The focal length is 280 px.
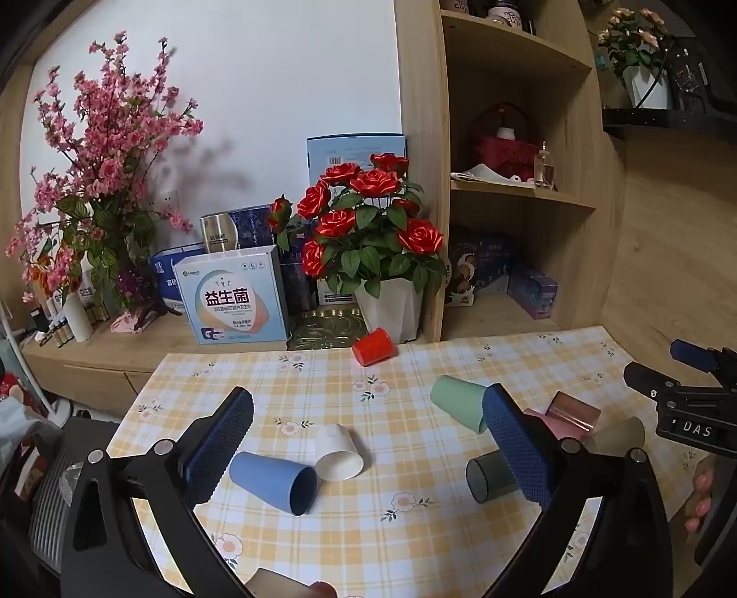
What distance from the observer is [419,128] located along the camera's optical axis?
1.779 ft

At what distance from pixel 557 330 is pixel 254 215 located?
875mm

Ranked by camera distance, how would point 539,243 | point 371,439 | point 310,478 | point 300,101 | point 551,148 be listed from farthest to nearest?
point 539,243 > point 300,101 > point 551,148 > point 371,439 > point 310,478

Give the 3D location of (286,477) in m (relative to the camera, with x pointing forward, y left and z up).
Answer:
(0.268, 0.090, -0.194)

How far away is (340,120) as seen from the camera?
703mm

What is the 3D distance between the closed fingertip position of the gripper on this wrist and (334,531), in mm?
275

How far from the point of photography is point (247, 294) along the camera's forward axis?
2.059ft

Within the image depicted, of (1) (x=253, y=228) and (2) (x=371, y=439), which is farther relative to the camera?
(1) (x=253, y=228)

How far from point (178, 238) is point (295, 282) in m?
0.505

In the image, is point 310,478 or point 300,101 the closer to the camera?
point 310,478

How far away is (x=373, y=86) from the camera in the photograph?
65.4cm

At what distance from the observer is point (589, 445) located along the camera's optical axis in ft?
1.018

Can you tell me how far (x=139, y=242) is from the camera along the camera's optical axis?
765 mm

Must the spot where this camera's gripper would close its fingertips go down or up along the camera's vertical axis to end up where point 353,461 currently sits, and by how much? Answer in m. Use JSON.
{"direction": "down", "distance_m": 0.168}

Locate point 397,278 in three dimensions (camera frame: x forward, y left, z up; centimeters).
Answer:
(53.9, -5.8, 5.3)

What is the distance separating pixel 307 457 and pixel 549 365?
0.512 meters

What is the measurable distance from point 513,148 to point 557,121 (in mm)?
181

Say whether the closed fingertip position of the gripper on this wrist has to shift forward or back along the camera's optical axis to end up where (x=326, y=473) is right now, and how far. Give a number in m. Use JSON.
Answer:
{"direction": "forward", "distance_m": 0.193}

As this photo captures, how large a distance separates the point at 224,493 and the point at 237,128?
0.920 m

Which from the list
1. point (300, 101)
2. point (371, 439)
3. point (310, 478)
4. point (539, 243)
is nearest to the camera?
point (310, 478)

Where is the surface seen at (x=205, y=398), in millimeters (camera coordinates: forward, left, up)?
(466, 313, -180)

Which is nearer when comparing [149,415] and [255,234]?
[149,415]

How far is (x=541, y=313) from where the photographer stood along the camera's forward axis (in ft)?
2.354

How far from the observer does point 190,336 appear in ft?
2.362

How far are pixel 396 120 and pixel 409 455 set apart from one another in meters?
0.839

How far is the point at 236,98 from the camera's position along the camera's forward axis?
2.082 ft

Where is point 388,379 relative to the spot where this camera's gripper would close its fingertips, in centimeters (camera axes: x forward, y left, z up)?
(39.0, -4.0, -10.4)
